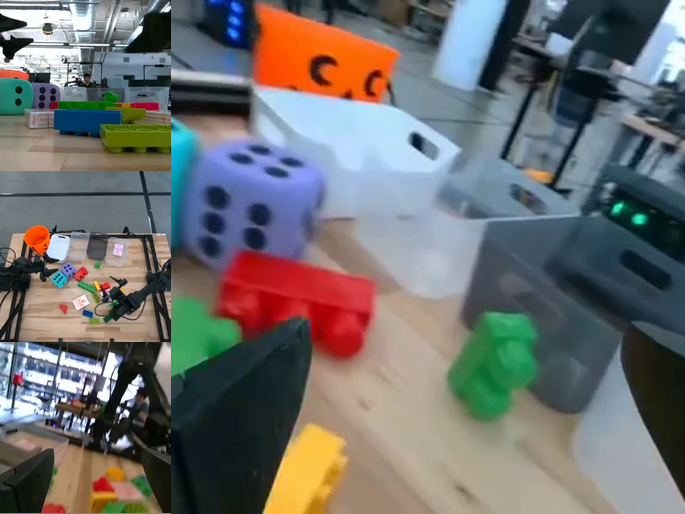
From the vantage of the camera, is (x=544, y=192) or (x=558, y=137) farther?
(x=558, y=137)

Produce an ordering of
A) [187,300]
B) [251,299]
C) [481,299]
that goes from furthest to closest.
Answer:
1. [481,299]
2. [251,299]
3. [187,300]

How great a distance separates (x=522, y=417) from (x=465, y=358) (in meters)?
0.060

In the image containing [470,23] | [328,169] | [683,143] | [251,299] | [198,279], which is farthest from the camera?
[470,23]

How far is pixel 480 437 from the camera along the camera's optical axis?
283 millimetres

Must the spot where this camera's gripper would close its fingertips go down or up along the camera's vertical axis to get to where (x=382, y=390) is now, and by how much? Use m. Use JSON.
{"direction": "down", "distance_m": 0.065}

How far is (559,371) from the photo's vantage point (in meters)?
0.318

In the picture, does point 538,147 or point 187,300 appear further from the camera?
point 538,147

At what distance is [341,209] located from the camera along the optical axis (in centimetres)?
44.5

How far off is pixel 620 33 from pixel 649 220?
48.01 inches

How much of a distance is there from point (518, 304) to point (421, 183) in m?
0.204

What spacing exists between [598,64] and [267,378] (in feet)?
11.401

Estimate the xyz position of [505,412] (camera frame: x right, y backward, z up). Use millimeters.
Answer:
(49, -292, -98)

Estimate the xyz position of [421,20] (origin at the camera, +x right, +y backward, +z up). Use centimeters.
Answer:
(-8.3, -591.6, 301.6)

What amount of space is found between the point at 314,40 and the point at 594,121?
355.0 cm

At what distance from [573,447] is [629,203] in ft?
9.015

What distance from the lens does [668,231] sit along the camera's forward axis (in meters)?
2.661

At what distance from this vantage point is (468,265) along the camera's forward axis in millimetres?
388

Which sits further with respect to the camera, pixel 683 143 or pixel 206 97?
pixel 683 143

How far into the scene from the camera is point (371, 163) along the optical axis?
434 millimetres

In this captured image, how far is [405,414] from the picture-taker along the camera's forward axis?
0.917ft

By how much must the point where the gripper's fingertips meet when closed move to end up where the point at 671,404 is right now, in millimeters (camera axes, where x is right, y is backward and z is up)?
(37, 20, -10)

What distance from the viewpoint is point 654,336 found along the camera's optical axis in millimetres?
95

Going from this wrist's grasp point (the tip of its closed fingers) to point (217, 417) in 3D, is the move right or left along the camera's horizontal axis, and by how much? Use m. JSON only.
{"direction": "left", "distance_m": 0.041}

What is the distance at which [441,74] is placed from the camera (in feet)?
19.247

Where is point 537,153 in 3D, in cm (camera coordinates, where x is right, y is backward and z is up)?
(88.5, -377.4, 83.9)

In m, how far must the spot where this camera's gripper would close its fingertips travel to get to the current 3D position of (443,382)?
0.216
